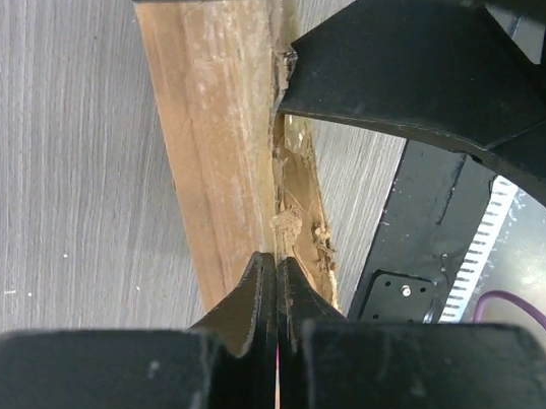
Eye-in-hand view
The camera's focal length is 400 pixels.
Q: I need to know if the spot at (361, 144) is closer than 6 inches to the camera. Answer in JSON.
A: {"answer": false}
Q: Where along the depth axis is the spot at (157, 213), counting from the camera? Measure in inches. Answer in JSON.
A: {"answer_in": 14.6}
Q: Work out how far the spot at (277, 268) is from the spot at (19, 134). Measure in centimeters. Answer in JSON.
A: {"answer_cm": 31.5}
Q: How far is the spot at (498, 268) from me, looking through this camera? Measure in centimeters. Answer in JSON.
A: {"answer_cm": 41.6}
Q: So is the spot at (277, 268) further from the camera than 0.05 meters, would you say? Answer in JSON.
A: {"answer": true}
